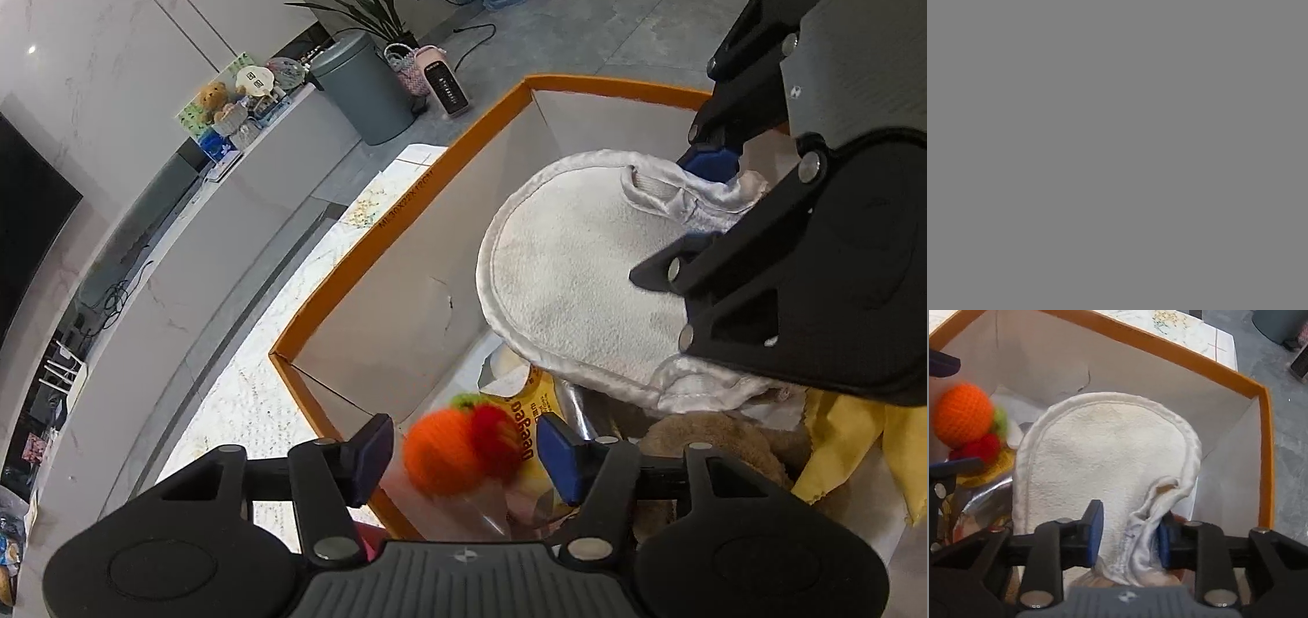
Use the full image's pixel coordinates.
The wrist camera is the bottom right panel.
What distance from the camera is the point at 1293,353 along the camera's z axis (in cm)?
126.9

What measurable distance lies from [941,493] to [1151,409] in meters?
0.11

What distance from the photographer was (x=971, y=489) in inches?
6.90

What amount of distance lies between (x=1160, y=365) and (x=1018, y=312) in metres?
0.11

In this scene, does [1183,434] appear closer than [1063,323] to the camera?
Yes

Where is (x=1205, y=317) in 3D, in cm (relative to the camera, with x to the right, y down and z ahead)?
(37.4, -62.4, 120.9)

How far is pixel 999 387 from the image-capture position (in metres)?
0.26

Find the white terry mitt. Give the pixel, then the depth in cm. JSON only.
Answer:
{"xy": [1101, 454], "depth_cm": 15.2}

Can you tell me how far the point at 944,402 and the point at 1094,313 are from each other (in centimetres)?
10.9

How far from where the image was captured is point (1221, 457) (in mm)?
229

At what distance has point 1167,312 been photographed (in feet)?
1.35

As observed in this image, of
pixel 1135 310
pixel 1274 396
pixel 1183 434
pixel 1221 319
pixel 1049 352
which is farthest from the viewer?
pixel 1221 319

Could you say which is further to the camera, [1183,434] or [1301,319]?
[1301,319]

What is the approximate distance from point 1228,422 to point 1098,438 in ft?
0.38

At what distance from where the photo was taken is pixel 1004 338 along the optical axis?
0.706 ft

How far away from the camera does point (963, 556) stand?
7.5 cm

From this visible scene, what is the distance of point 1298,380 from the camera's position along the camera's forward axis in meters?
1.16

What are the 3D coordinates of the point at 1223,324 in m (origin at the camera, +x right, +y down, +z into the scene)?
(0.457, -0.604, 1.221)
